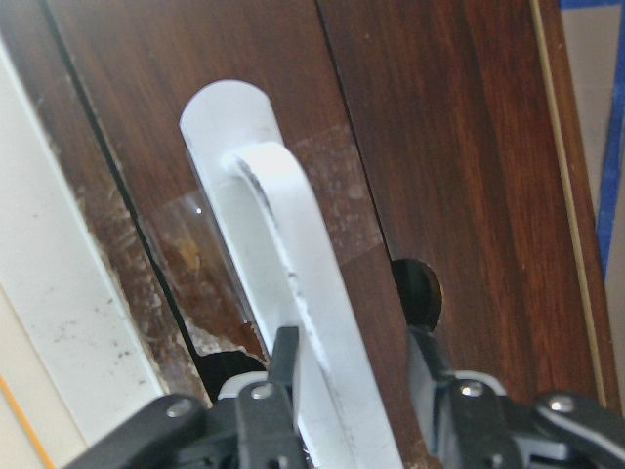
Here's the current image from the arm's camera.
point (x=432, y=340) depth (from camera) - 0.139 metres
point (x=473, y=367) depth (from camera) - 0.202 metres
point (x=442, y=115) depth (from camera) - 0.179 metres
point (x=166, y=85) depth (from camera) - 0.139 metres
point (x=390, y=21) depth (from camera) - 0.166 metres
point (x=541, y=127) depth (from camera) - 0.198 metres
